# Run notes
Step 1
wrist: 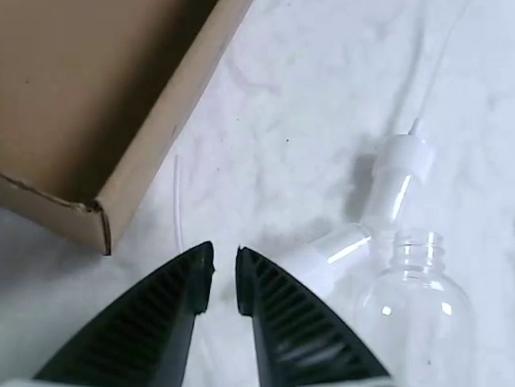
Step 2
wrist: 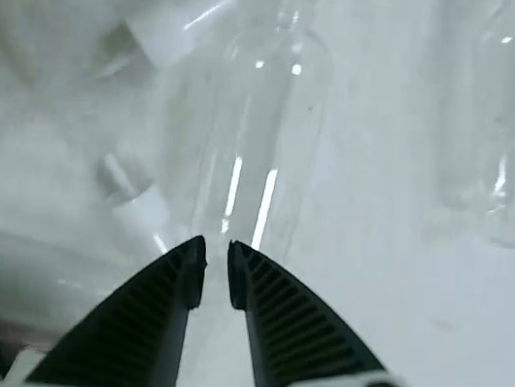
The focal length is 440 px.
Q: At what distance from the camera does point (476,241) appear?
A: 22.1 centimeters
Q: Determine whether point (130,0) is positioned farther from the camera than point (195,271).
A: yes
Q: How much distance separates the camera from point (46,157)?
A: 18.6 centimeters
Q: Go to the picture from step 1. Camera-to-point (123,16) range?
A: 21.6 centimeters
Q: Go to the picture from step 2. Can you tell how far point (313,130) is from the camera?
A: 19.7 centimeters
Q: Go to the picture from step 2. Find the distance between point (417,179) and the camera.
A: 20.8 centimeters
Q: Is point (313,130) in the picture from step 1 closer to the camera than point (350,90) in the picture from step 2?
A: no
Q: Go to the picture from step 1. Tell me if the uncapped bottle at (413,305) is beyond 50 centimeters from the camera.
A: no
